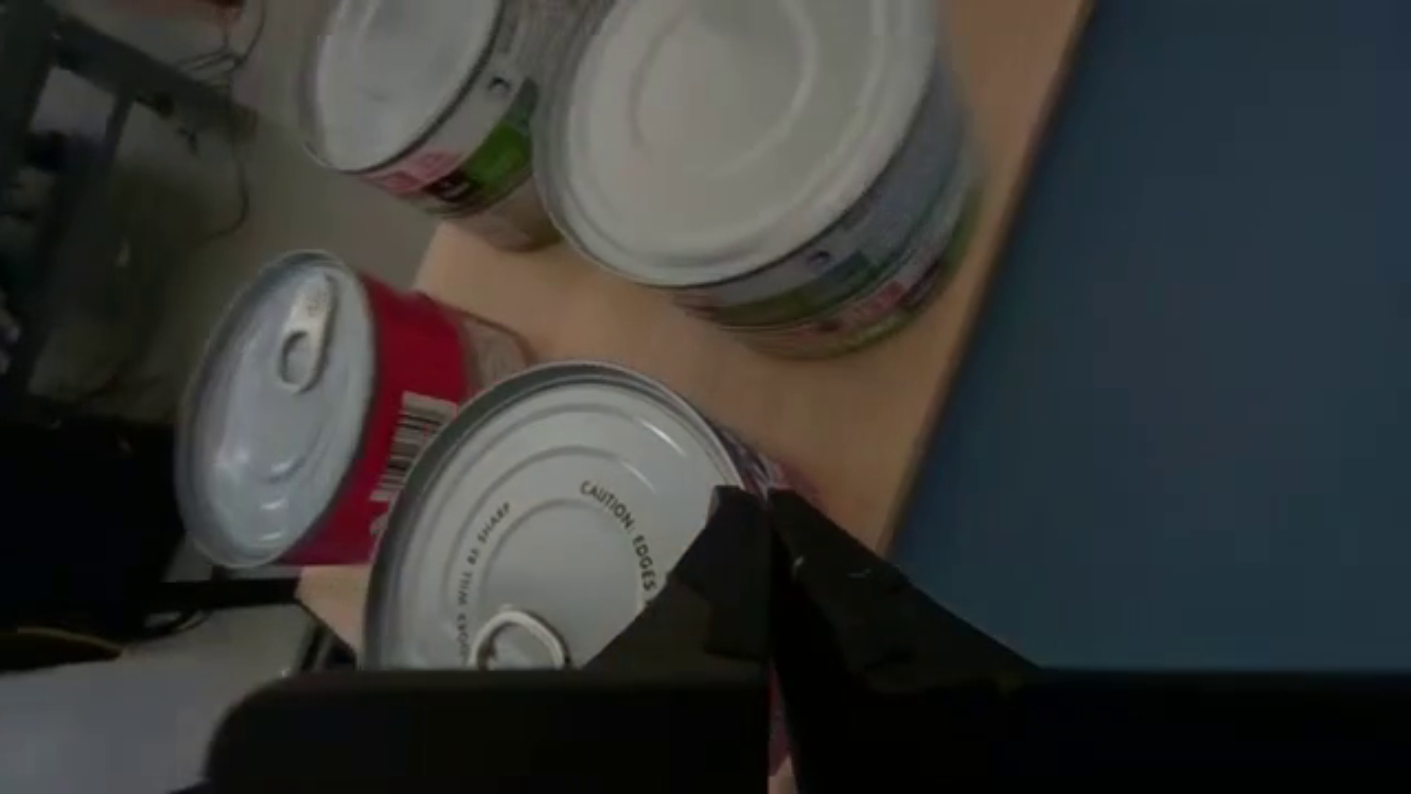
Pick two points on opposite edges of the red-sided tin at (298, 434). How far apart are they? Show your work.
Physical size ≈ 8.5 cm
Edge pixels: (205, 551), (410, 294)
Apparent size = √((410 − 205)² + (551 − 294)²) = 329 px
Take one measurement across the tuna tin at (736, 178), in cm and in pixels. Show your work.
Physical size ≈ 9.1 cm
Edge pixels: (539, 178), (973, 178)
Apparent size = 973 − 539 = 434 px
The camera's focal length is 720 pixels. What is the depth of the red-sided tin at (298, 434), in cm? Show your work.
Depth = focal length × physical size / apparent size = 720 × 8.5 / 329 = 18.6 cm
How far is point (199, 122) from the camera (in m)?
2.255
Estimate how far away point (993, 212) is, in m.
0.168
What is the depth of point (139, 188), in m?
2.351
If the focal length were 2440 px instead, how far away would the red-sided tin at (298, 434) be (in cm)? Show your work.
Depth = focal length × physical size / apparent size = 2440 × 8.5 / 329 = 63.0 cm
